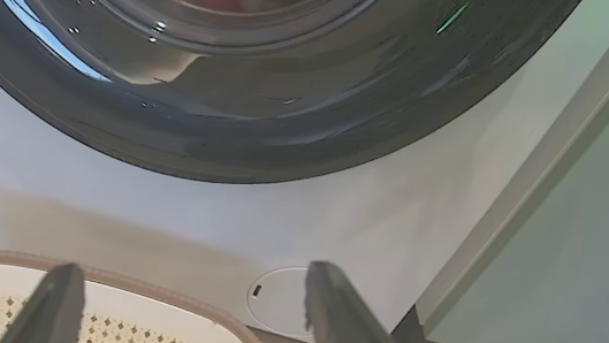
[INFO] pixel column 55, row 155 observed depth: 514 millimetres
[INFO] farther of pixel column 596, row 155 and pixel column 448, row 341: pixel column 448, row 341
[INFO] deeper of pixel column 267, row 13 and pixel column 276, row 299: pixel column 276, row 299
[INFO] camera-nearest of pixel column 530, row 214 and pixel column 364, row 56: pixel column 364, row 56
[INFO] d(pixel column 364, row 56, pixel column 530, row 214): 237 millimetres
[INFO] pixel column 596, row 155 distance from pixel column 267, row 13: 297 millimetres
